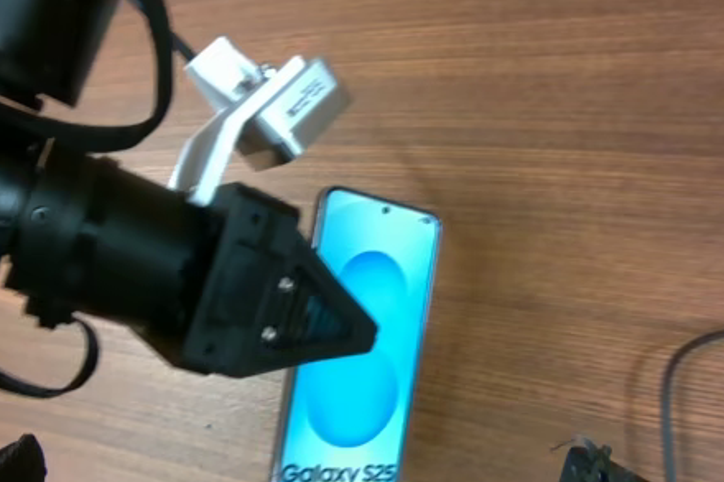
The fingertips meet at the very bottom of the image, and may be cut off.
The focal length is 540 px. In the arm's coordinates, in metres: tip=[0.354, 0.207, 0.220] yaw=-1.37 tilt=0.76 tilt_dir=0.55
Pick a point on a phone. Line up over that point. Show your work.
Phone: at (349, 392)
Where the gripper would land: (430, 441)
Error right in the image ≈ -0.030 m
Error up in the image ≈ 0.024 m
Image right, in the arm's axes = (cos(yaw), sin(yaw)) = (cos(-1.37), sin(-1.37)) = (0.199, -0.980)
Image up, in the arm's axes = (-sin(yaw), cos(yaw)) = (0.980, 0.199)
Move = error right * image right + error up * image up = -0.030 * (0.199, -0.980) + 0.024 * (0.980, 0.199) = (0.018, 0.034) m
New position = tip + move = (0.354, 0.207) + (0.018, 0.034) = (0.372, 0.241) m
Length of the move = sqrt(0.018^2 + 0.034^2) = 0.038 m
Lined up before moving (within 0.02 m)? 0.038 >= 0.02, so no
